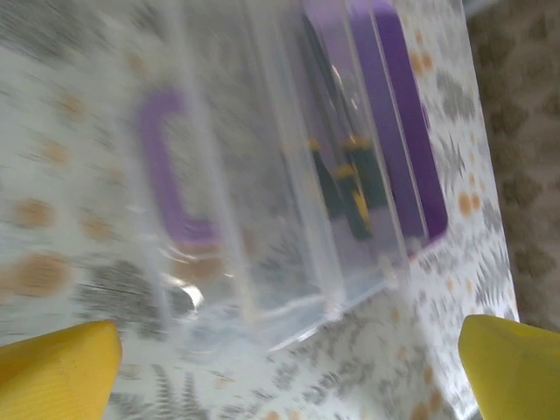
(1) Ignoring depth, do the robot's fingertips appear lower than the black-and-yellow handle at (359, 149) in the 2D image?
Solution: yes
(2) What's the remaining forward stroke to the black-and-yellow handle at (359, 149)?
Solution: 20.3 centimetres
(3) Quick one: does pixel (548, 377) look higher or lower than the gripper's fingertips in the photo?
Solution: lower
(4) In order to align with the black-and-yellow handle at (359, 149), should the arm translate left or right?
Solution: right
